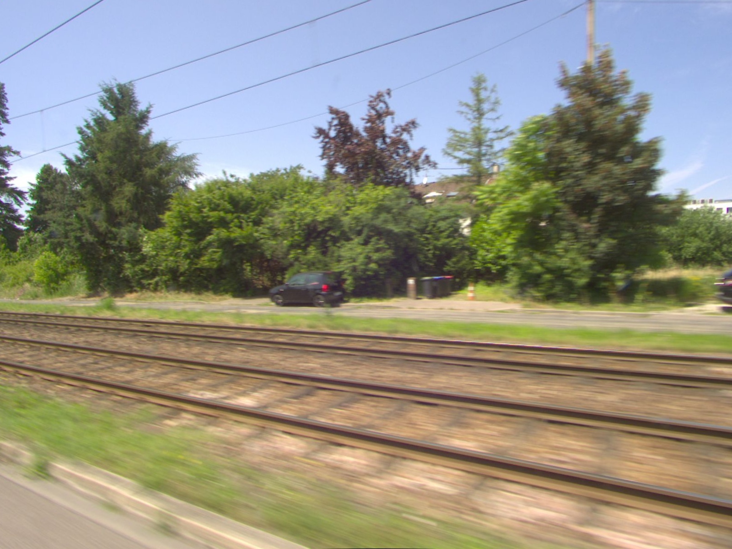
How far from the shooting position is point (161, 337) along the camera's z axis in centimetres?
1085

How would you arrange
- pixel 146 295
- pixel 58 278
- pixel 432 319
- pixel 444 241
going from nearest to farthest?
pixel 432 319
pixel 444 241
pixel 146 295
pixel 58 278

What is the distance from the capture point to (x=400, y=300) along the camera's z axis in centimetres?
1957

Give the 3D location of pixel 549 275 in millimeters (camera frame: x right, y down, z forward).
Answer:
(6655, 41, 16150)

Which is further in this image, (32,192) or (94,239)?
(32,192)

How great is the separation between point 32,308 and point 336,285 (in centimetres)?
1395

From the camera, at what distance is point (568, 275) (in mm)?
15806

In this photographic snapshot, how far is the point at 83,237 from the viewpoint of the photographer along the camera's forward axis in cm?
3027

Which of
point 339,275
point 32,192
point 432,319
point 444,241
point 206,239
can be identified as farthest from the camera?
point 32,192

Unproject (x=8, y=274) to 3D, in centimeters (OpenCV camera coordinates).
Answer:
(-3236, 6, 4157)

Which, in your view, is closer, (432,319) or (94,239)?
(432,319)

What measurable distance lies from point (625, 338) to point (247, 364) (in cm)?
693

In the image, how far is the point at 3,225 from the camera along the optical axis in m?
63.0

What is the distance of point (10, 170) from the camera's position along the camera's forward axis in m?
65.1

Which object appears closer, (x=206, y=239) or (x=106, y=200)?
(x=206, y=239)

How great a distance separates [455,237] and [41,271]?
33.0 m

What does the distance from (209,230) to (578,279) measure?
1958cm

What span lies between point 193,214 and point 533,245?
17.6 metres

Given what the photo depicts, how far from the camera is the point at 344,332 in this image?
10.9 metres

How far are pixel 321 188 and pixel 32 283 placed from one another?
1169 inches

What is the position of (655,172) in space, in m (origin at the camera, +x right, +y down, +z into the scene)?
(10.46, -3.54, 16.05)

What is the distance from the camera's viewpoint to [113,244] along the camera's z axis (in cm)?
3342

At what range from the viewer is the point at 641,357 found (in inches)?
276
